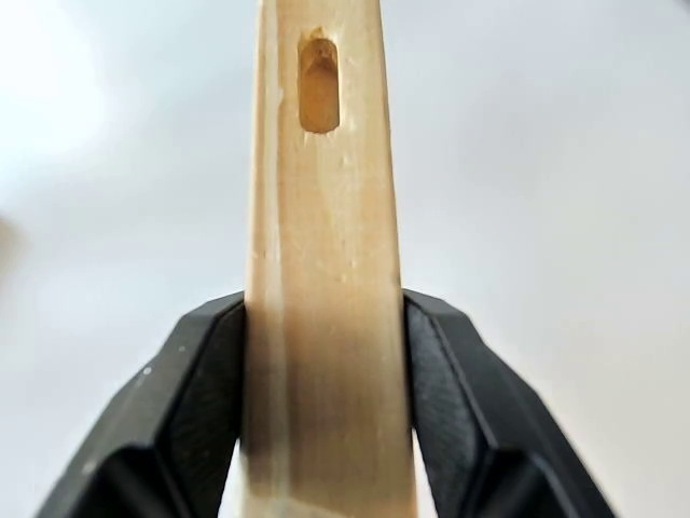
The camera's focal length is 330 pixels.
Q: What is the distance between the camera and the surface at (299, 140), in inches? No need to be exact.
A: ~4in
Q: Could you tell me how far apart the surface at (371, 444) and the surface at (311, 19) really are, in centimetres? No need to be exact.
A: ~12cm
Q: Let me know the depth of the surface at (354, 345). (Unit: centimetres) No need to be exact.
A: ~8cm
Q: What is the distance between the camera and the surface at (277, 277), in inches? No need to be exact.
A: ~3in
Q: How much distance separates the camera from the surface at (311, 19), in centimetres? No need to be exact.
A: ~10cm
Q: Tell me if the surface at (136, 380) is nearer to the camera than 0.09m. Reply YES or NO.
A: YES
